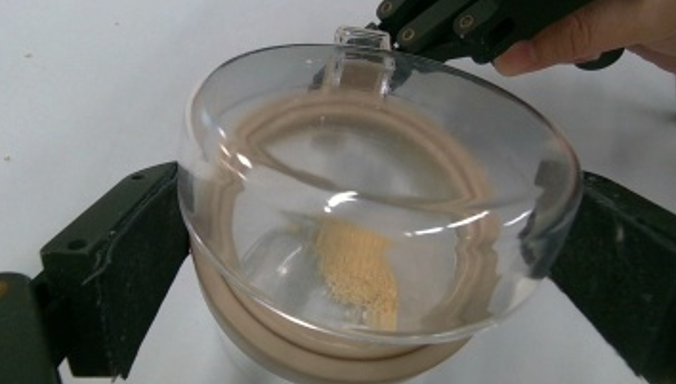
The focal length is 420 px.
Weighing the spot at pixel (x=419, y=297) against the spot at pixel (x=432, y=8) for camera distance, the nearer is the spot at pixel (x=419, y=297).
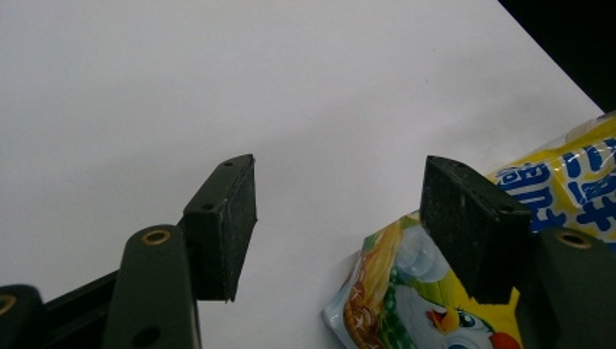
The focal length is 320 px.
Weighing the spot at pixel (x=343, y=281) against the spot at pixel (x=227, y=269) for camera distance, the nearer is the spot at pixel (x=227, y=269).
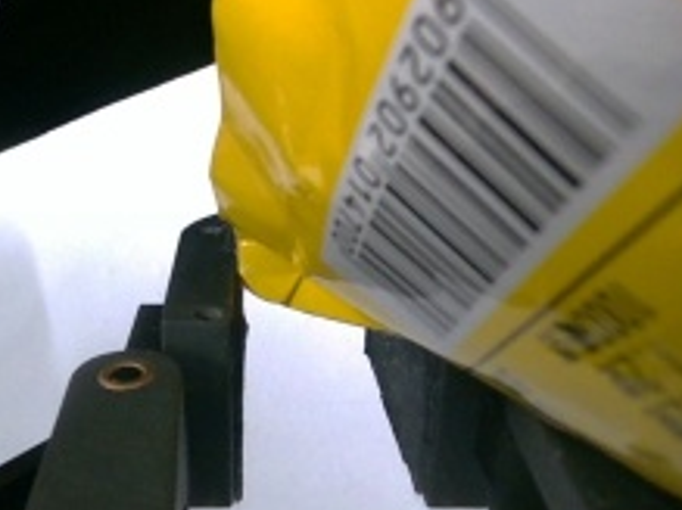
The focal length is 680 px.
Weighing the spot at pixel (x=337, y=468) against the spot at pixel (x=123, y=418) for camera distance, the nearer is the spot at pixel (x=123, y=418).
